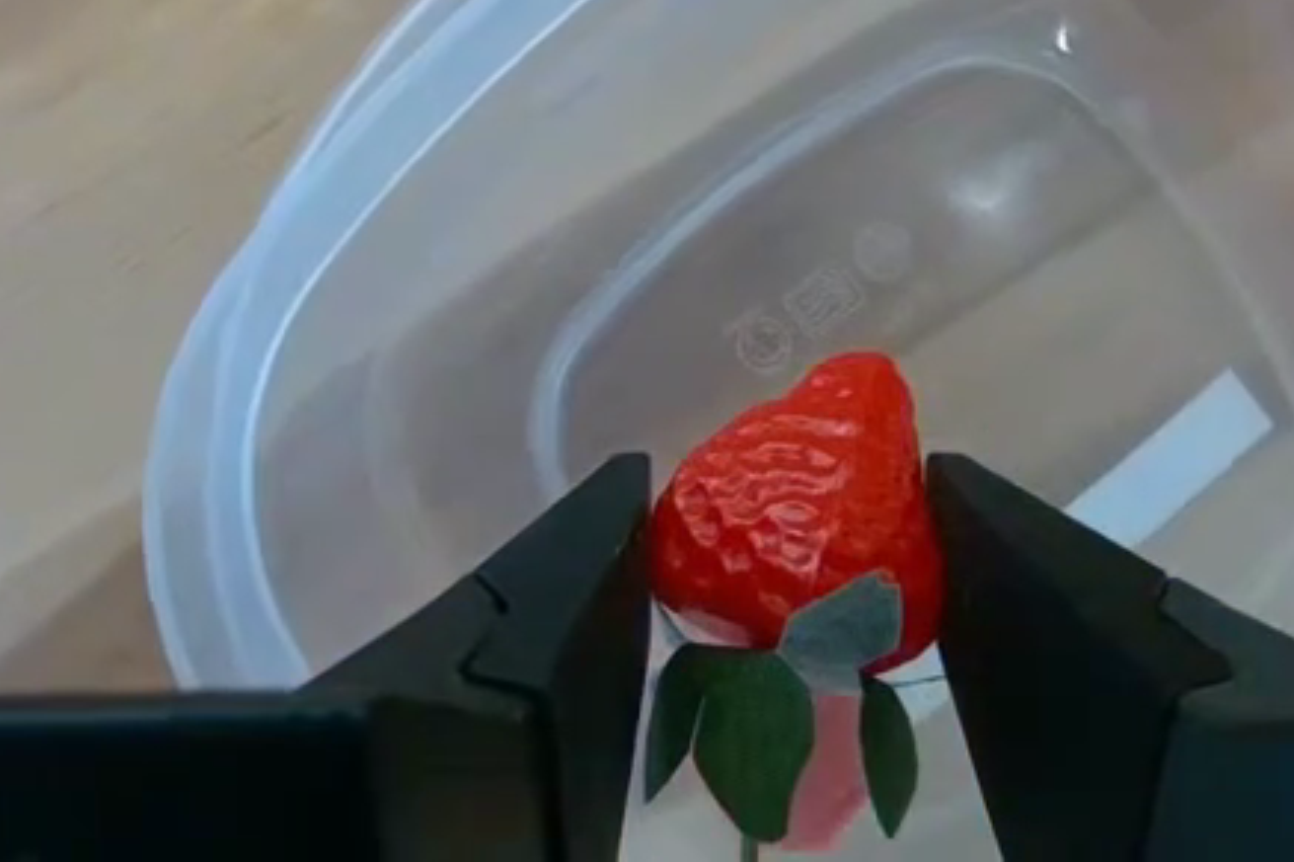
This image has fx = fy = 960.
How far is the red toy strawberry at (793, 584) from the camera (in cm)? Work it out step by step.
Actual size ≈ 4.0 cm
Edges: (793, 389), (793, 792)
Apparent size = 792 − 389 = 403 px
Distance = focal length × actual size / apparent size = 960 × 4.0 / 403 = 9.5 cm
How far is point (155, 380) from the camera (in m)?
0.149
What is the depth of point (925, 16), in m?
0.141
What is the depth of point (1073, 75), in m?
0.142
